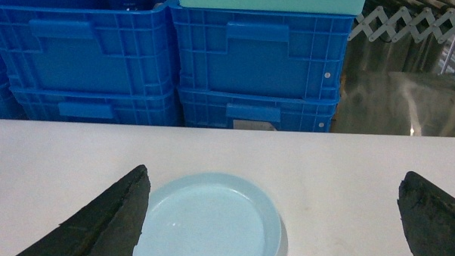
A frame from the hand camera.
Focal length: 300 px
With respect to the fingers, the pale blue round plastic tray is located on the left.
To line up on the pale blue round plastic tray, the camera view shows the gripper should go down.
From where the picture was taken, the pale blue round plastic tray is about 37.5 cm away.
